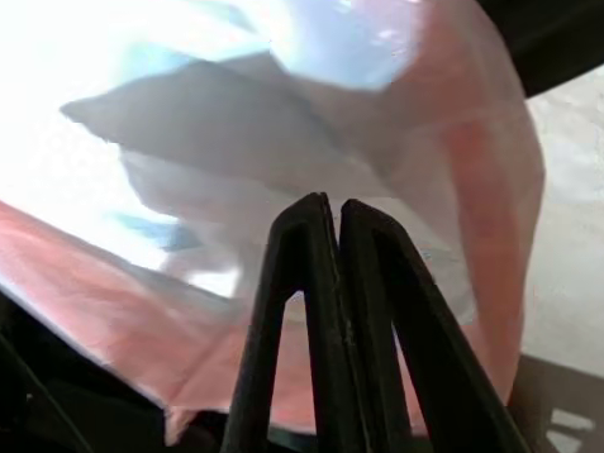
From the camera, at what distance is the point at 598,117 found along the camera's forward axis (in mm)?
436

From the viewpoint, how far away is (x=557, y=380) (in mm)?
586

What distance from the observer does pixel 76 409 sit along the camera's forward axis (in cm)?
38.7

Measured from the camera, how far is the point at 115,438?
0.38 meters

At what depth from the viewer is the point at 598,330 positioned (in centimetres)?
54.1

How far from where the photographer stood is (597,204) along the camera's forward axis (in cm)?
47.4

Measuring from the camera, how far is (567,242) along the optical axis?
1.635 feet

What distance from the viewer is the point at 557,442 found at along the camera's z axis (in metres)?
0.64
